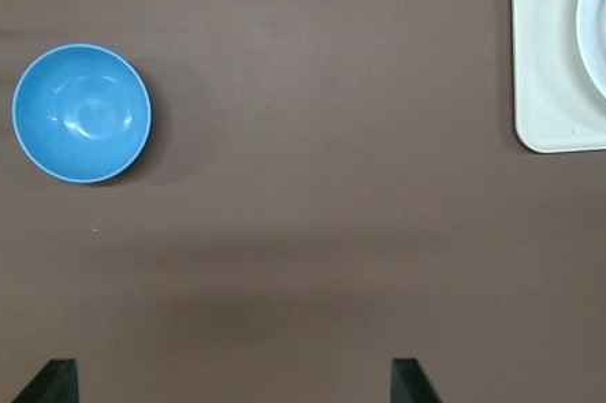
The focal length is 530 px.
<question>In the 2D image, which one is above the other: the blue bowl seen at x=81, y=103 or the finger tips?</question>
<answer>The blue bowl seen at x=81, y=103 appears above the finger tips in the 2D image.</answer>
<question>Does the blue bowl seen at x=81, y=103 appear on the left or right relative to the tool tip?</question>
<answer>Left, judging by the image.</answer>
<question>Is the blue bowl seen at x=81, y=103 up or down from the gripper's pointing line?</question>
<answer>Go up.</answer>
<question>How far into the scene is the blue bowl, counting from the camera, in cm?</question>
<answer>Roughly 54.8 cm.</answer>
